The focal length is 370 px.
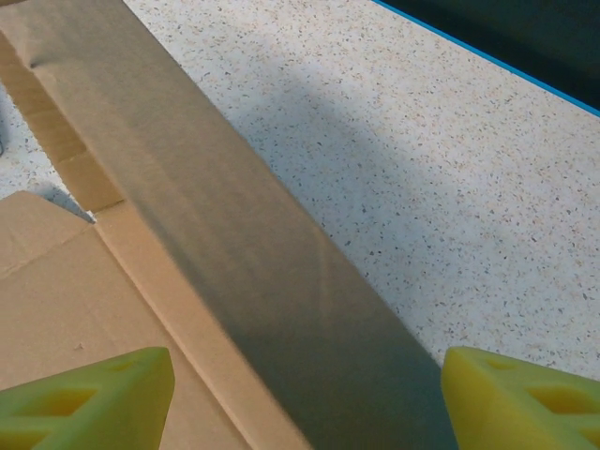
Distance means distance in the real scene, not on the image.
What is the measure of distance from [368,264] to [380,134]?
12.1cm

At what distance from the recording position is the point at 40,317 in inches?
9.70

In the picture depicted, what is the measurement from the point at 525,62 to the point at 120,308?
442 mm

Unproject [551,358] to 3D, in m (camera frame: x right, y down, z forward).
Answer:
(0.189, 0.098, 0.274)

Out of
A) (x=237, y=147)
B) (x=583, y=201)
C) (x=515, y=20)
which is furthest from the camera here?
(x=515, y=20)

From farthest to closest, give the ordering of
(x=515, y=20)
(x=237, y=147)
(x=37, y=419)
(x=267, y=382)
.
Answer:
(x=515, y=20) > (x=237, y=147) > (x=267, y=382) > (x=37, y=419)

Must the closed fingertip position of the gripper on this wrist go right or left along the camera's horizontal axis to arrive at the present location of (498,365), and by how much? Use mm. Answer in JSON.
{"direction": "right", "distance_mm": 41}

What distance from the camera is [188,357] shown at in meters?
0.249

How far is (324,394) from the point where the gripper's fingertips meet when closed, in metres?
0.012

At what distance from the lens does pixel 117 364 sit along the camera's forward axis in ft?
0.265

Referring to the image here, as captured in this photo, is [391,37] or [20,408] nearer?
[20,408]

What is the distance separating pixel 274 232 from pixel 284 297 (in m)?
0.022

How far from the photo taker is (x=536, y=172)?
1.078 ft

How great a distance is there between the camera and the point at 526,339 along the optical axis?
27.7cm

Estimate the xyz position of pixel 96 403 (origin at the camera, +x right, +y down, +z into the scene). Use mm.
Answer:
(-36, 31, 64)

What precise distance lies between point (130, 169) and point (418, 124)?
28.3cm

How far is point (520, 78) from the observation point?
1.195 feet

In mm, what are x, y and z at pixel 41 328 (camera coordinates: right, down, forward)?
(-175, 67, 244)

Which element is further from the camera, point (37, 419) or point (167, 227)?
point (167, 227)

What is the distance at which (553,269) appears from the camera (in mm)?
298

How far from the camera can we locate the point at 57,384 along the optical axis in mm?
71

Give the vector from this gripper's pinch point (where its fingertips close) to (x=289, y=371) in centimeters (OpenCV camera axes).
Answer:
(-0.5, 0.4, 0.6)

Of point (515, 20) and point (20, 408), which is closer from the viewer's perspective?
point (20, 408)

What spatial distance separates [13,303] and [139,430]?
0.237m

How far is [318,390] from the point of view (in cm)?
9.8

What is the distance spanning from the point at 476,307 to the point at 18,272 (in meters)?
0.338

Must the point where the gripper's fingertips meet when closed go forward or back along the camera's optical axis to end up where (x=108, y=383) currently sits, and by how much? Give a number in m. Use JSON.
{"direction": "back", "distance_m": 0.022}
